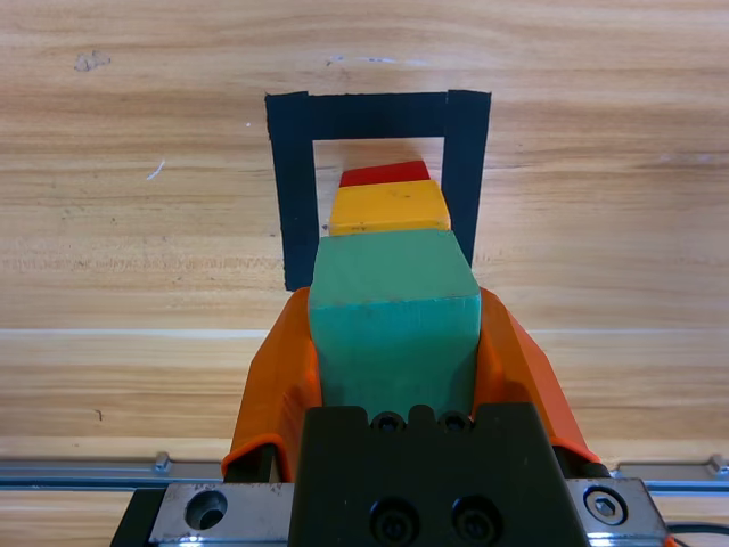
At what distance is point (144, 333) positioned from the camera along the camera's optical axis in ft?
0.882

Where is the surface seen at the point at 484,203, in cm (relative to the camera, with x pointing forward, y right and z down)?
(22.6, 6.1, -3.7)

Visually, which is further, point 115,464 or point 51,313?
point 115,464

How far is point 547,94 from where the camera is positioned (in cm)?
20.1

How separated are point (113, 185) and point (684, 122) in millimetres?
277

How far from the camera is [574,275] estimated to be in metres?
0.244

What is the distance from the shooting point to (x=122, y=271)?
9.80 inches

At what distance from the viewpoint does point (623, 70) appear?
0.195 meters

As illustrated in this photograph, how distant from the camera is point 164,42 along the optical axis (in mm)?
194

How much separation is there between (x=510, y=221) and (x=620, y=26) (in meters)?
0.094

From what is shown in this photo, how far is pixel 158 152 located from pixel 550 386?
0.203 m

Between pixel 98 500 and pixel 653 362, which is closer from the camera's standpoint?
pixel 653 362

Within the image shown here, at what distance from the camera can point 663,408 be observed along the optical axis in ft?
0.949

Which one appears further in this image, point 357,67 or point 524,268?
point 524,268

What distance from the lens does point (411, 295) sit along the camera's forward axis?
108 millimetres

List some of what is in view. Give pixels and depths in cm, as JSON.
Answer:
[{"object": "red cube", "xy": [386, 173], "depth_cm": 20.9}, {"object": "yellow cube", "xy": [387, 207], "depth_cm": 15.2}, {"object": "green cube", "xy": [393, 331], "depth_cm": 11.0}]

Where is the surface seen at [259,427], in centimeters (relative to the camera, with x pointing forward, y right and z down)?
(9.0, -2.1, 3.0)

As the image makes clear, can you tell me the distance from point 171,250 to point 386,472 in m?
0.208
